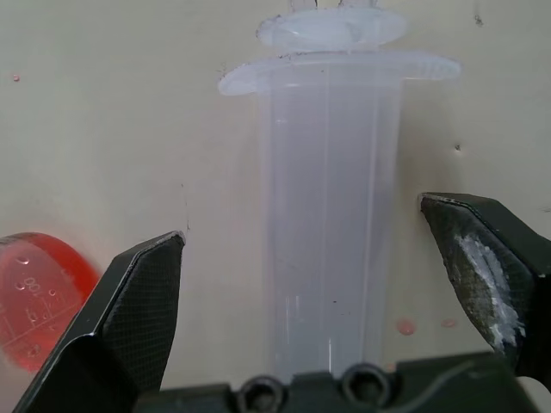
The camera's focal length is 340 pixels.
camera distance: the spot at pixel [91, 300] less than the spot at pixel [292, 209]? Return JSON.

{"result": true}

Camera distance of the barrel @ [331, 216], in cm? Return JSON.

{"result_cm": 8.6}

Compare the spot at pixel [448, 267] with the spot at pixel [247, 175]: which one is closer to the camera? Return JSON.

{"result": "spot at pixel [448, 267]"}

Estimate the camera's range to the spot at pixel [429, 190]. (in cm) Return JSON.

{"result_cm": 10.3}

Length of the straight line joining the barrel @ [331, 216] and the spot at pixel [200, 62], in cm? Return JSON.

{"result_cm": 7.0}

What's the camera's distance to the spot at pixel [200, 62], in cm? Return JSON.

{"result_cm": 11.3}

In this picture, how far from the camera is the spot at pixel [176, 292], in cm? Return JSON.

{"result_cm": 9.3}

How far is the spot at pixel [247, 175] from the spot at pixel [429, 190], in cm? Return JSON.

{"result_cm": 5.8}

